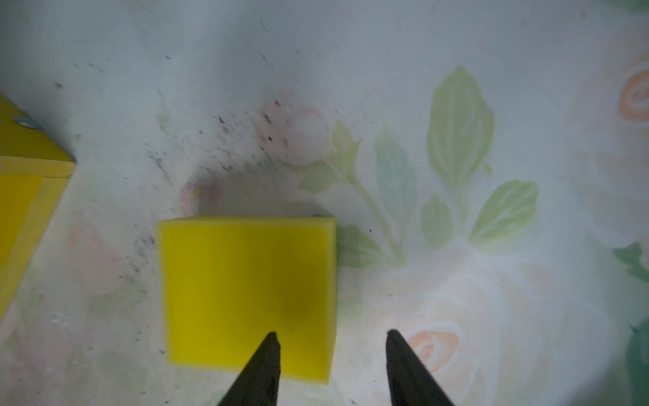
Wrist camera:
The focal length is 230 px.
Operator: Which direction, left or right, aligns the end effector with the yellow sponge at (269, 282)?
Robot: left
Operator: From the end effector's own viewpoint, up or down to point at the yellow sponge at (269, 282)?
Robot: up
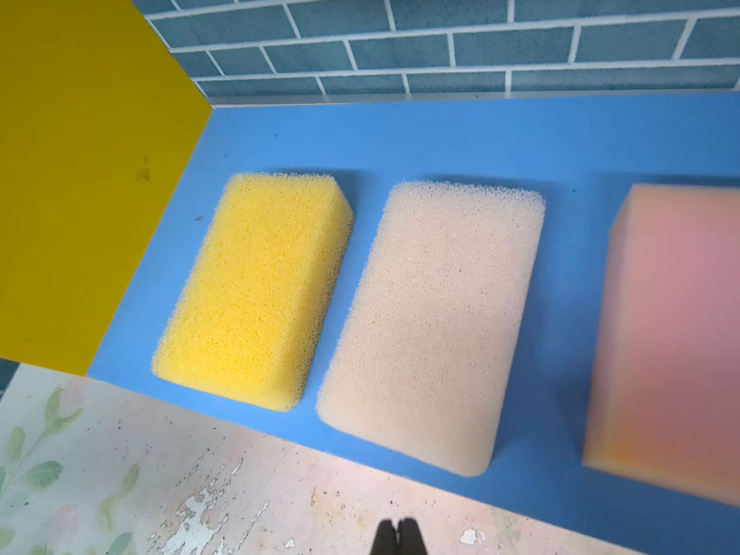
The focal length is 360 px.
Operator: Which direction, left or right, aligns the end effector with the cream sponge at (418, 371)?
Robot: right
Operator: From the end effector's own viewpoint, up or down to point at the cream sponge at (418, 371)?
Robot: up
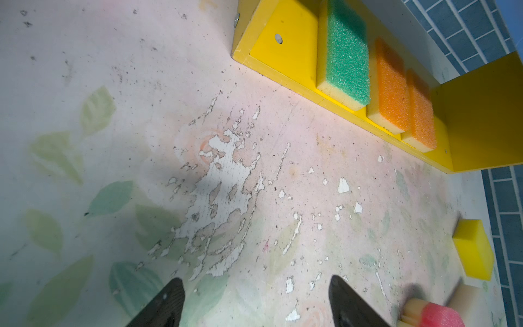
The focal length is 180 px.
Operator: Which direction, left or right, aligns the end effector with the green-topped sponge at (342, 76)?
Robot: right
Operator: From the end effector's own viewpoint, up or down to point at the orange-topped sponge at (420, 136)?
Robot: up
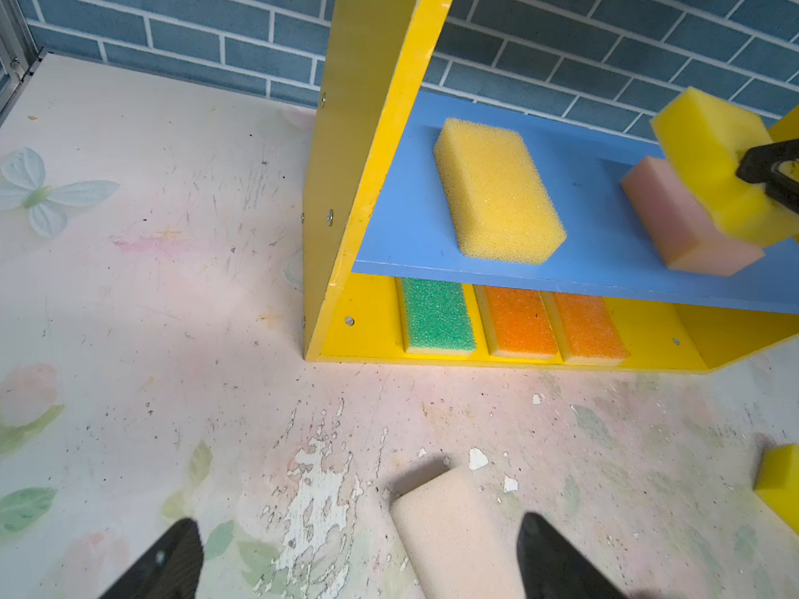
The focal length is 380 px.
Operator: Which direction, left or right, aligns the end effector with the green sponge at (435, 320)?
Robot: right
